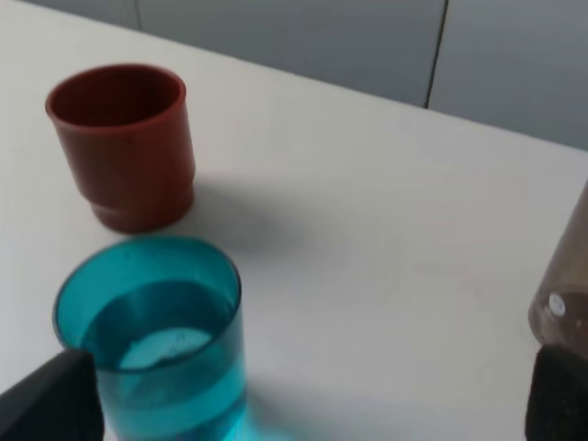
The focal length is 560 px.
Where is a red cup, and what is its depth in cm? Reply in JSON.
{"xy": [124, 141], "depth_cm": 31.3}
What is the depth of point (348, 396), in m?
0.285
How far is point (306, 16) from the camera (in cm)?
60.7
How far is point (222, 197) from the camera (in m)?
0.393
